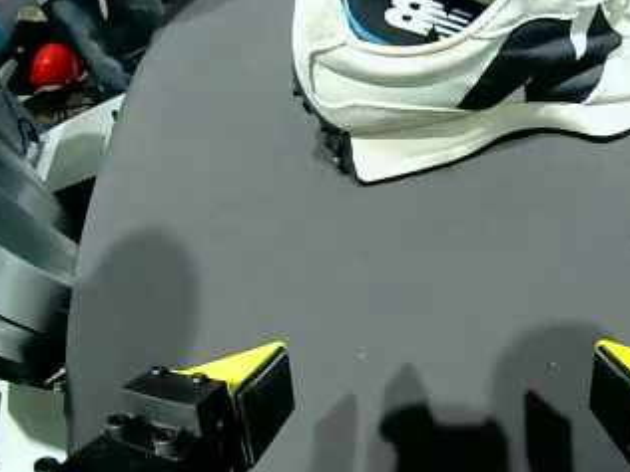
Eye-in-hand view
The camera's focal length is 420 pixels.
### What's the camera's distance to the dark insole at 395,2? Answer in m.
0.192 m

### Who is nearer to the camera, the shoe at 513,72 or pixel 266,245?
the shoe at 513,72

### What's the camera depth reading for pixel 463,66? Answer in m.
0.179 m

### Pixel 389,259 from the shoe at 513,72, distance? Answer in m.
0.122 m

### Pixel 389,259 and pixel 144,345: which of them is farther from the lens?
pixel 144,345

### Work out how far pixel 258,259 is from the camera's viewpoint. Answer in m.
0.268 m

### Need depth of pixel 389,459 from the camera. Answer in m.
0.192 m

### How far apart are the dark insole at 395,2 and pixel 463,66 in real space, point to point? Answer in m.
0.052 m

